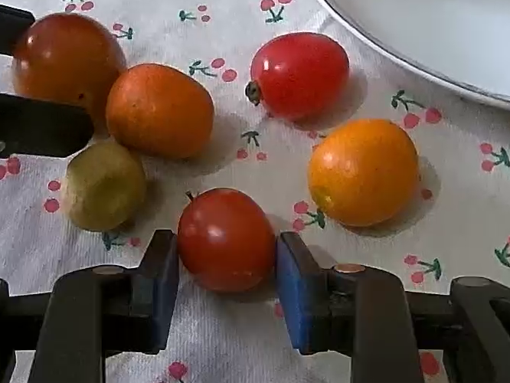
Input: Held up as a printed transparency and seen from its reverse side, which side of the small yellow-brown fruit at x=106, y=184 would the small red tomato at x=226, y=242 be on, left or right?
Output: left
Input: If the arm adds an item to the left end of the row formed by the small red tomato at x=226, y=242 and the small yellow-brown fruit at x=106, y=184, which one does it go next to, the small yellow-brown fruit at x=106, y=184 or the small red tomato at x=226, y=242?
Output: the small yellow-brown fruit
